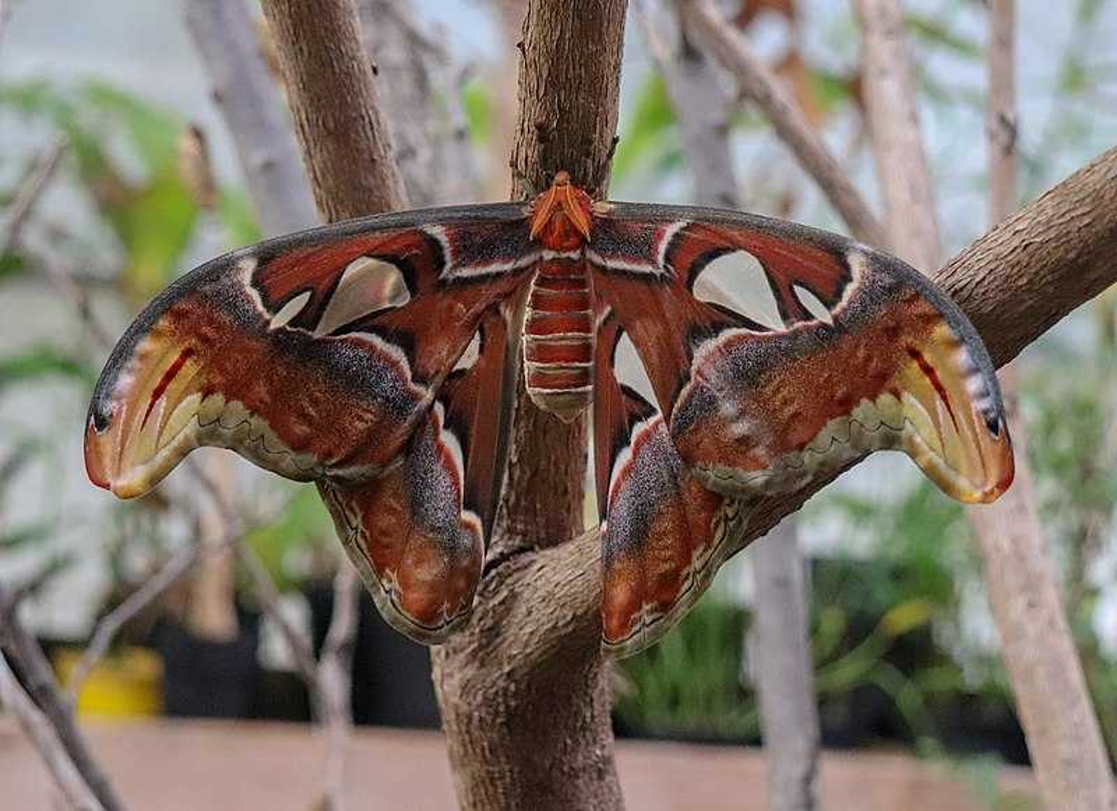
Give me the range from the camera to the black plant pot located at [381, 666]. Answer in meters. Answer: 1.968 m
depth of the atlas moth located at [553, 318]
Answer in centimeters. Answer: 60.6 cm
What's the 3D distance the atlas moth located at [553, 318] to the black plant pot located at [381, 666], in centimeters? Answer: 139.5 cm
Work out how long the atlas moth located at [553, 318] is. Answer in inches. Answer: 9.4 in
